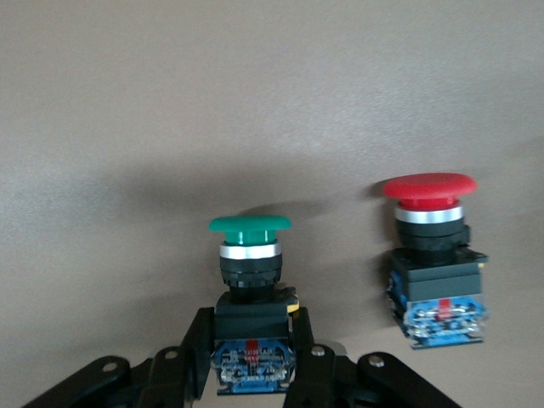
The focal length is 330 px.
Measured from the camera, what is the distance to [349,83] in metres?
0.162

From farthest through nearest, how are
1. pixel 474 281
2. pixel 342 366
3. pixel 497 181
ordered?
pixel 497 181, pixel 474 281, pixel 342 366

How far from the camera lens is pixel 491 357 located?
0.181 m

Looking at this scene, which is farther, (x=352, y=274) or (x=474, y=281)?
(x=352, y=274)

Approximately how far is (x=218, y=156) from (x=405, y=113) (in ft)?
0.318

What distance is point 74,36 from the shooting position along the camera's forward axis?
162 mm

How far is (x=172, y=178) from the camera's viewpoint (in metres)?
0.171

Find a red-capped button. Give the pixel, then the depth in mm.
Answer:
[429, 255], 148 mm

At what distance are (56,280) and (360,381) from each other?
0.167 metres

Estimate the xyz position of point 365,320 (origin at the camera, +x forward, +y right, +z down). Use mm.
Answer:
(180, 50, 63)

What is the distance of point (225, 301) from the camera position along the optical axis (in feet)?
0.489

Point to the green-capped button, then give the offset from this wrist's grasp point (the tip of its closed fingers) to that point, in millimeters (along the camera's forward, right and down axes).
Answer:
(251, 255), offset (-20, 1, -38)

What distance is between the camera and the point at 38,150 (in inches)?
6.72

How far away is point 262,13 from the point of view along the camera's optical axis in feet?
0.518

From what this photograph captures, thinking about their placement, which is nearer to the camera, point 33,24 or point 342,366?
point 342,366

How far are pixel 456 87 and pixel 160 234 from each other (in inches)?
6.62

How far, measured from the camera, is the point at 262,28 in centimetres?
15.9

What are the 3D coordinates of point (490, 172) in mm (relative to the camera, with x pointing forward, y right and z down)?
(166, 111, -17)

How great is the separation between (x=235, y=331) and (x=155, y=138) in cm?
10.3
